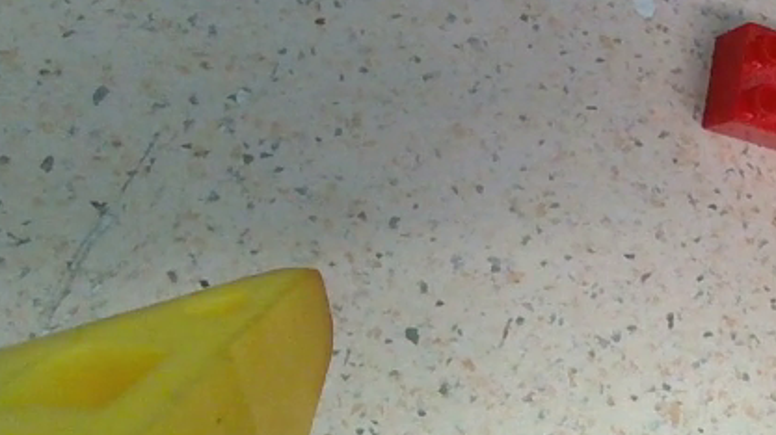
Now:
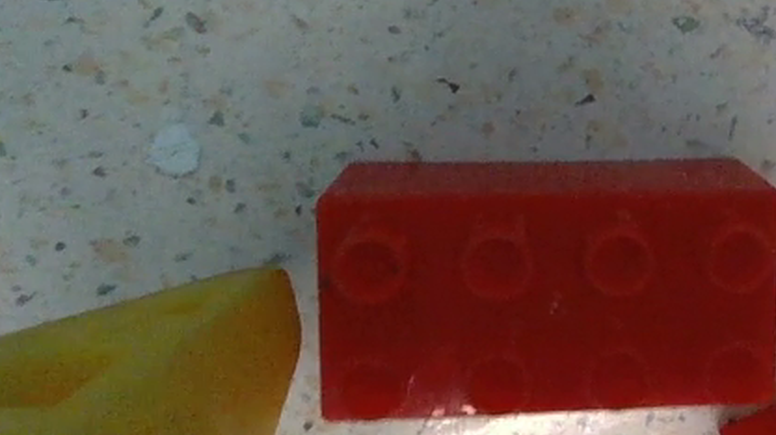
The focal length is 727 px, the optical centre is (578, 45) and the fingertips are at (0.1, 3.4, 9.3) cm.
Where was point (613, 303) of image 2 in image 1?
out of view
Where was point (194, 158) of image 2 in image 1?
[652, 12]
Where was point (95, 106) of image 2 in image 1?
out of view
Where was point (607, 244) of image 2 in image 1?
out of view
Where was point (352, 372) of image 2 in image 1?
[755, 95]
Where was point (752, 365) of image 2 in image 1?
out of view
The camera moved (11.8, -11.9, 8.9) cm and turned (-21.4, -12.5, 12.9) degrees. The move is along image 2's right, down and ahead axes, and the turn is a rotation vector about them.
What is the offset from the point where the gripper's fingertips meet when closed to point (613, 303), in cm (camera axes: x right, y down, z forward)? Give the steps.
In image 1: out of view, so can't triangulate
Estimated depth ≈ 9.9 cm
Right of the camera = (x - centre x) · depth / focal length = (613 - 578) · 9.9 / 727 = 0.5 cm
Down from the camera = (y - centre y) · depth / focal length = (303 - 45) · 9.9 / 727 = 3.5 cm
Offset = (right, down, depth) - fingertips = (0.5, 3.5, 9.9) - (0.1, 3.4, 9.3) = (0.4, 0.1, 0.6) cm
Would closing now pinch that exact spot? yes
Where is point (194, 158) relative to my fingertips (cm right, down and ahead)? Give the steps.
In image 1: (652, 12)
Lens distortion: small
Corrected for the turn = (652, 12) rotated by (21.4, 12.5, -12.9) degrees = (791, -325)
Shift in x = 791 - 194 = 597 px
Pixels from centre = 791 - 578 = 213 px
Depth = (focal length · move right - pixels from centre · move ahead) / shift = (727 · 11.8 - 213 · 8.9) / 597 = (8578.6 - 1895.7) / 597 = 6682.9 / 597 = 11.2 cm
Right of the camera = (x - centre x) · depth / focal length = (194 - 578) · 11.2 / 727 = -5.9 cm
Down from the camera = (y - centre y) · depth / focal length = (158 - 45) · 11.2 / 727 = 1.7 cm
Offset = (right, down, depth) - fingertips = (-5.9, 1.7, 11.2) - (0.1, 3.4, 9.3) = (-6.0, -1.7, 1.9) cm
Would closing now pinch that exact spot? no
